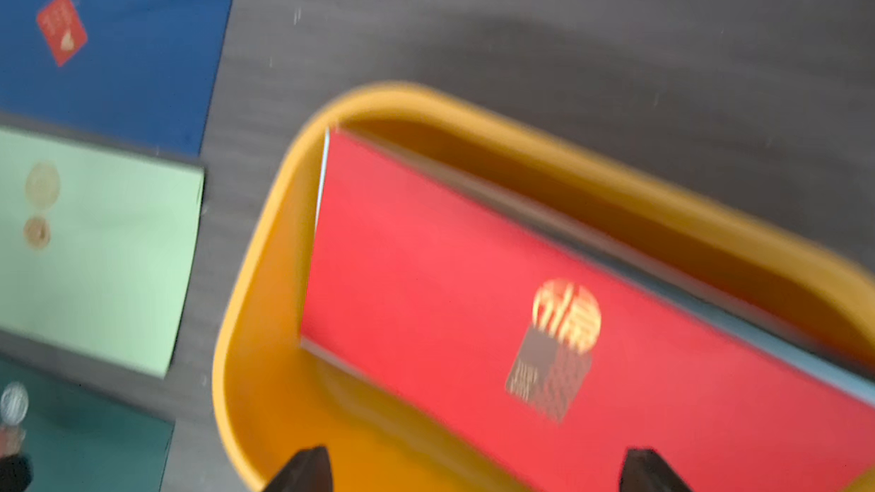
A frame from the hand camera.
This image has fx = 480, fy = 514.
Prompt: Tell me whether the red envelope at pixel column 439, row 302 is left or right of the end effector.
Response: Left.

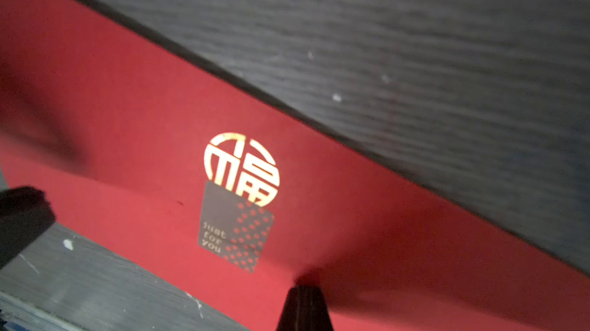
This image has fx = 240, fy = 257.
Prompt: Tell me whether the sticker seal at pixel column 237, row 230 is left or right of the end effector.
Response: Left.

